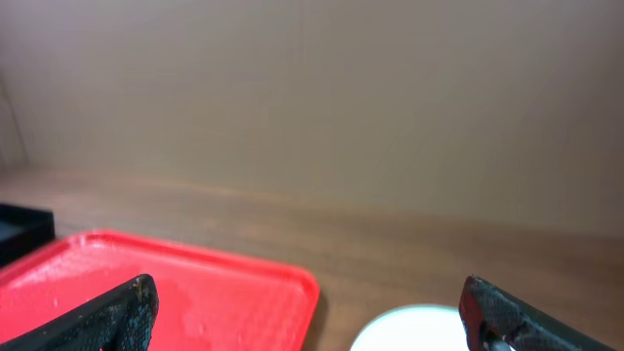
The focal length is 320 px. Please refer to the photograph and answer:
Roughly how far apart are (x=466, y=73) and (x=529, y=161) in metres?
0.189

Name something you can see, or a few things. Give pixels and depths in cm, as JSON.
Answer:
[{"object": "plate", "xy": [310, 308], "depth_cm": 37.0}]

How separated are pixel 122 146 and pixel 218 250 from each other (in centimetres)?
46.7

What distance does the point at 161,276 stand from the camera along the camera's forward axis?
0.429m

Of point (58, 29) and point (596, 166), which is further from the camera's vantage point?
point (58, 29)

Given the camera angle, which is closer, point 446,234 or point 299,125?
point 446,234

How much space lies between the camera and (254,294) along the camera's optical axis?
40.0cm

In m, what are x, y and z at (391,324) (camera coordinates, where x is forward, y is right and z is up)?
(0.329, 0.086, -0.157)

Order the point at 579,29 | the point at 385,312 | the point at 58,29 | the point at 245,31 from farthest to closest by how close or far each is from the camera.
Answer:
the point at 58,29 → the point at 245,31 → the point at 579,29 → the point at 385,312

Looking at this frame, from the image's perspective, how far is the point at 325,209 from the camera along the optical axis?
2.088 feet

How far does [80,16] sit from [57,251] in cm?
52.6

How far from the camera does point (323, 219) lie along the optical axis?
592 millimetres

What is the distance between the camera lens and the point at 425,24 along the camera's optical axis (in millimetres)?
517

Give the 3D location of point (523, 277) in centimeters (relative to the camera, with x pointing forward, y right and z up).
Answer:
(44.5, 30.4, -14.6)

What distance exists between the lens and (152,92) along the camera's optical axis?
701mm

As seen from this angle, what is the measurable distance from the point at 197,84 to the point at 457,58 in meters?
0.502

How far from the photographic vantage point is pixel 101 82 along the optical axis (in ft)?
2.390

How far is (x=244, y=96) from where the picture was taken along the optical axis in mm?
644
